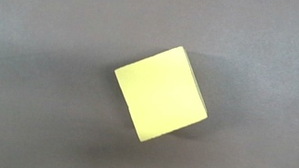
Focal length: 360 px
Operator: Any idea how wide the loose yellow block at [160, 93] is? Report lengths in centimeters.
Robot: 6.0 cm
